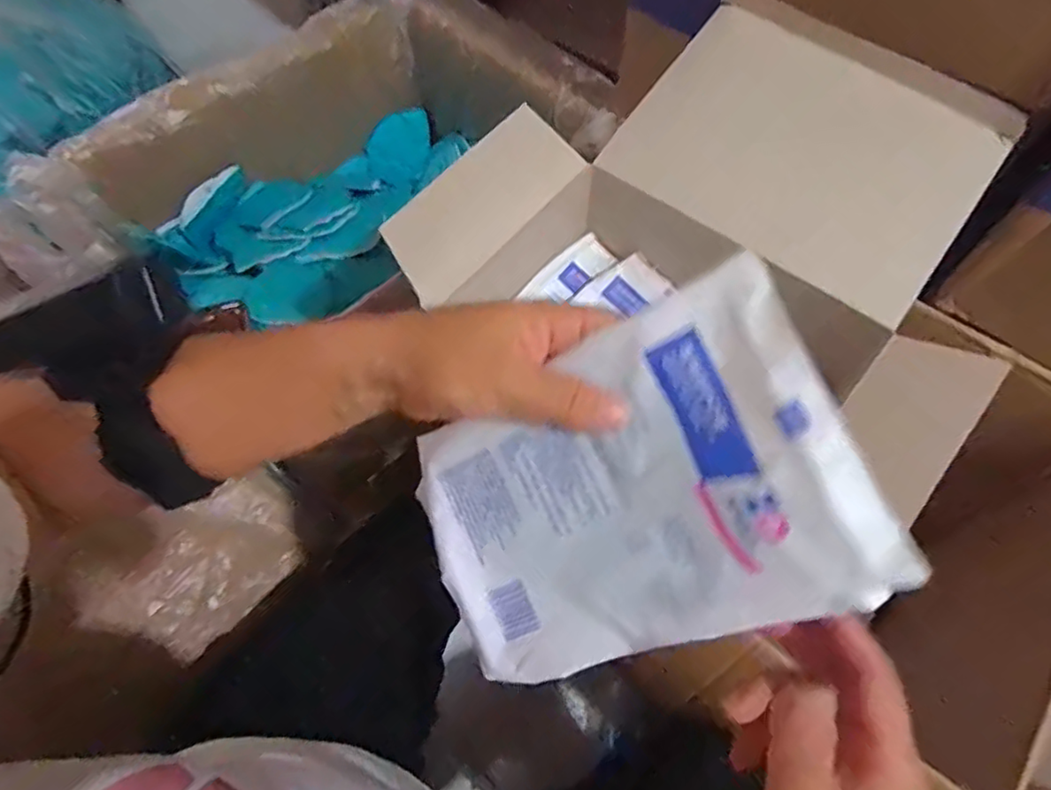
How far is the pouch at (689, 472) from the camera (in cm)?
26.0
